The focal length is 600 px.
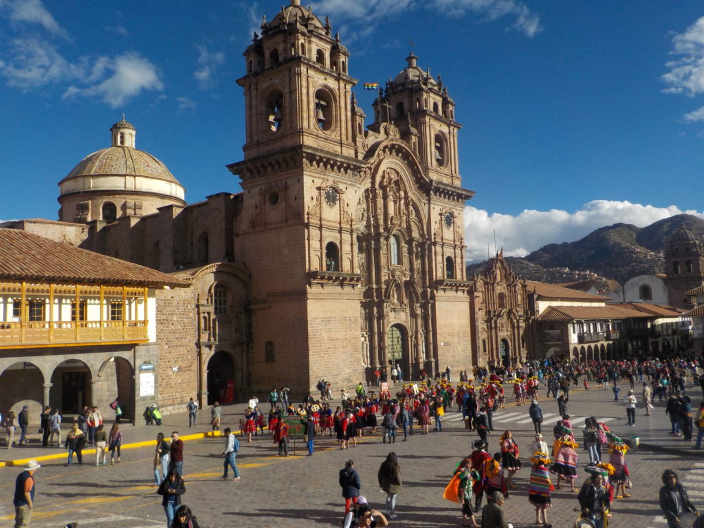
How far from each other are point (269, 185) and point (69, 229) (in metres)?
18.6

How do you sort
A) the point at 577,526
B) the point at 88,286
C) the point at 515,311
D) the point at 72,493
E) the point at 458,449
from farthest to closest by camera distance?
the point at 515,311 > the point at 88,286 > the point at 458,449 > the point at 72,493 > the point at 577,526

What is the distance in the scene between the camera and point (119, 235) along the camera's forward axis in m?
45.8

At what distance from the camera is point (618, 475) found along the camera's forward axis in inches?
536

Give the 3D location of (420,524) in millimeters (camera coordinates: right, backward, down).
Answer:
(1394, -12133, 5318)

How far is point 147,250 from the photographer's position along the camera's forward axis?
43.9 metres

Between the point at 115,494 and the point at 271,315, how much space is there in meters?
21.7

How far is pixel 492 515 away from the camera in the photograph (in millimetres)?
9242

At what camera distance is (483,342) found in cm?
5334

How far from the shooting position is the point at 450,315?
48.1 meters

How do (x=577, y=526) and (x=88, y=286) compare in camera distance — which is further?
(x=88, y=286)

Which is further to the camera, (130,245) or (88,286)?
(130,245)

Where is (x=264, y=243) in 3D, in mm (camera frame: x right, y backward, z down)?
(-5545, -37656, -1283)

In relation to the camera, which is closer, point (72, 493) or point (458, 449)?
point (72, 493)

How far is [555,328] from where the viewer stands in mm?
58438

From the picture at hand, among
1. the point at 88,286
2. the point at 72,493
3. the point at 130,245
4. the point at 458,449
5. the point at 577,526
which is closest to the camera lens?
the point at 577,526

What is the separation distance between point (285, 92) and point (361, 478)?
27135 mm

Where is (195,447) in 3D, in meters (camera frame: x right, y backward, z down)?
(-5.96, -22.69, 6.98)

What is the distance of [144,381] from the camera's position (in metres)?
29.2

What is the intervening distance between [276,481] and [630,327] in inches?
2355

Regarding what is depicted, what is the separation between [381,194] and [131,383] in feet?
72.4

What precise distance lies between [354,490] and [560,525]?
13.8 ft

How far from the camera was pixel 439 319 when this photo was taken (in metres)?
46.5
